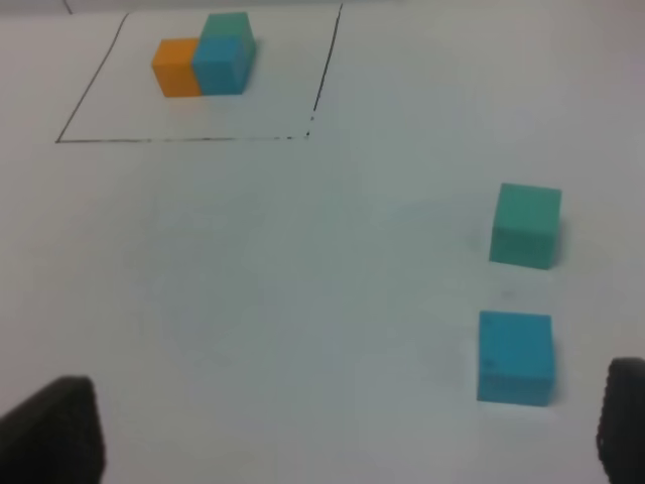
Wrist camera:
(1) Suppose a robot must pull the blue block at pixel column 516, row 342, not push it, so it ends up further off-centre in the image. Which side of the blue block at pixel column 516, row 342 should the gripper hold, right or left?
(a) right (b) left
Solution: (a)
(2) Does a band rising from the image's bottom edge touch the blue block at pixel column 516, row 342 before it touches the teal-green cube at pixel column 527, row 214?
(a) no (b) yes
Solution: (b)
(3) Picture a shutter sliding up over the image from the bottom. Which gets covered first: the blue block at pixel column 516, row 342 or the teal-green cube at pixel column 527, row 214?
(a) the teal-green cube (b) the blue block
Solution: (b)
